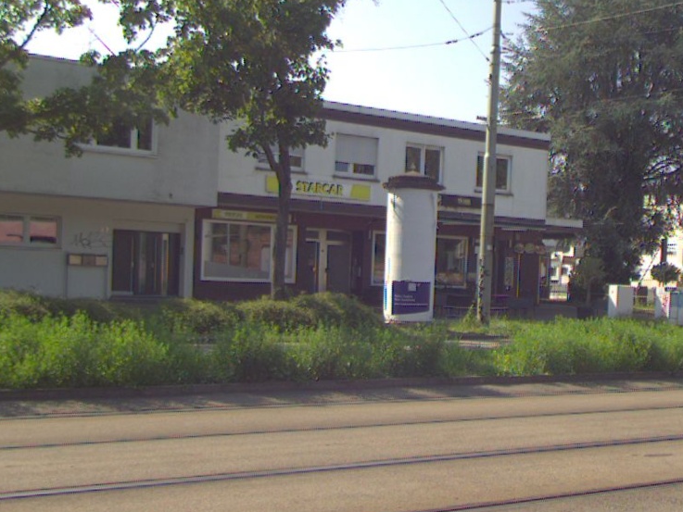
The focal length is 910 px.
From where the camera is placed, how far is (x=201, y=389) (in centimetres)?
1049

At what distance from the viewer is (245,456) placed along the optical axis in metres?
7.06

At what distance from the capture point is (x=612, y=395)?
1155cm

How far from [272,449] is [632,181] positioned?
43451 millimetres

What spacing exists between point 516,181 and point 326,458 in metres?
29.6

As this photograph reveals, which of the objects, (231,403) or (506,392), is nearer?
(231,403)

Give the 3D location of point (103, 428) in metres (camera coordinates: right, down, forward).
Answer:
(-2.11, 1.48, 8.14)

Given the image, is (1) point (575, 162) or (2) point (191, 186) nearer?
(2) point (191, 186)

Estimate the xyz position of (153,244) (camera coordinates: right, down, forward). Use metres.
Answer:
(-6.26, -0.34, 30.94)

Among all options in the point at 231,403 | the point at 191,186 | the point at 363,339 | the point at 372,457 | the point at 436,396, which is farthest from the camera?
the point at 191,186

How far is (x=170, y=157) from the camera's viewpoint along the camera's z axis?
28619mm

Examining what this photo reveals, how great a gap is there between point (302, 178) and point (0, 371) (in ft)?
70.9

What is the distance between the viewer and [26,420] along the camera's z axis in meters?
8.37

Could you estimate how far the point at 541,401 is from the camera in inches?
424

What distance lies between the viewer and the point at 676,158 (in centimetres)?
4571

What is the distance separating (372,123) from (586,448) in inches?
987

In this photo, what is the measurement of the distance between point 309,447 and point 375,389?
3717 millimetres

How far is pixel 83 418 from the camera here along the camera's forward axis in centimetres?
864

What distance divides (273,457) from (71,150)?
858 inches

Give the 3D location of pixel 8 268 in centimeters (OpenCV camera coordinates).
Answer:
(-1005, 38, 2820)

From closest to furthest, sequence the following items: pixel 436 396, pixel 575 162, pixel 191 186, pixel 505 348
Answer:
1. pixel 436 396
2. pixel 505 348
3. pixel 191 186
4. pixel 575 162

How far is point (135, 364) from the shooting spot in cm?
1048

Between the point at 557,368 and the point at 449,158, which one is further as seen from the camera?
the point at 449,158
